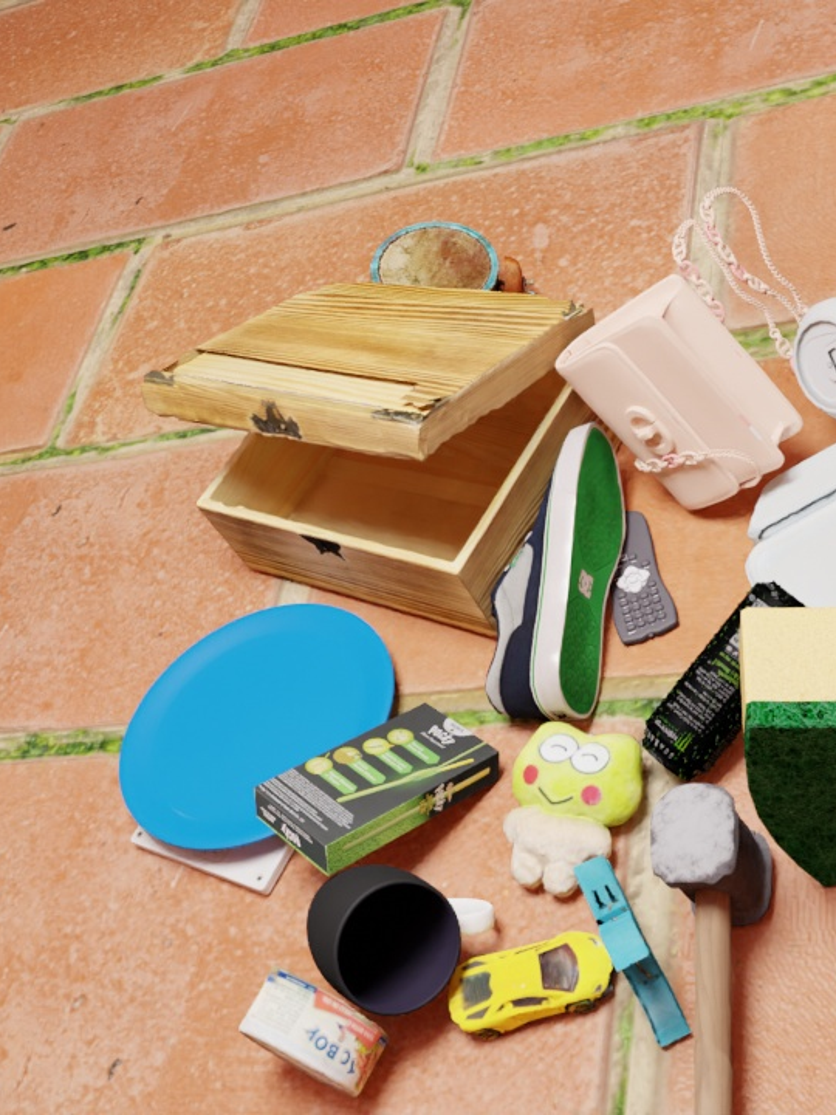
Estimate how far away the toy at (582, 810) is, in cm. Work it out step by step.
Opposite edges: (560, 721), (560, 898)
Physical size ≈ 11.6 cm
Apparent size = 898 − 721 = 177 px
Focal length ≈ 1420 px
Distance = focal length × physical size ÷ apparent size = 1420 × 11.6 ÷ 177 = 93.1 cm
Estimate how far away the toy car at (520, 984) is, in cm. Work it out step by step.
Opposite edges: (448, 1007), (612, 963)
Physical size ≈ 10.5 cm
Apparent size = √((612 − 448)² + (1007 − 963)²) = 170 px
Distance = focal length × physical size ÷ apparent size = 1420 × 10.5 ÷ 170 = 87.7 cm
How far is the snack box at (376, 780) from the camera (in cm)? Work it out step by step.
Opposite edges: (279, 838), (479, 738)
Physical size ≈ 15.2 cm
Apparent size = √((479 − 279)² + (838 − 738)²) = 224 px
Distance = focal length × physical size ÷ apparent size = 1420 × 15.2 ÷ 224 = 96.4 cm
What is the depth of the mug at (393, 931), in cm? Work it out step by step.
Opposite edges: (307, 937), (462, 938)
Physical size ≈ 9.9 cm
Apparent size = √((462 − 307)² + (938 − 937)²) = 155 px
Distance = focal length × physical size ÷ apparent size = 1420 × 9.9 ÷ 155 = 90.7 cm
